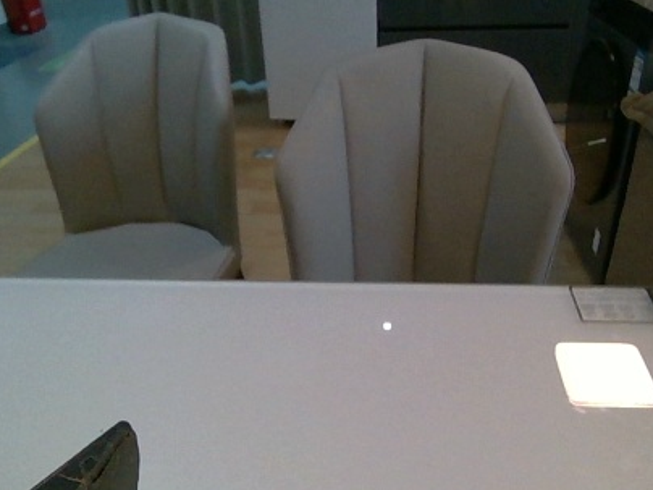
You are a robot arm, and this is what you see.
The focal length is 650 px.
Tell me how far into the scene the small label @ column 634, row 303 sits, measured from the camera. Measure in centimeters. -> 76.5 centimeters
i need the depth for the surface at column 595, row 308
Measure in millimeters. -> 758 millimeters
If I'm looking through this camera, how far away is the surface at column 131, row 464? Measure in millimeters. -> 95 millimeters
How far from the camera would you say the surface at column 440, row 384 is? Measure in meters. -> 0.647 meters
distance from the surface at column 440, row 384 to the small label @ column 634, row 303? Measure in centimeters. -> 29.3 centimeters
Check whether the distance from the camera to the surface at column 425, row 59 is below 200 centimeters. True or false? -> true
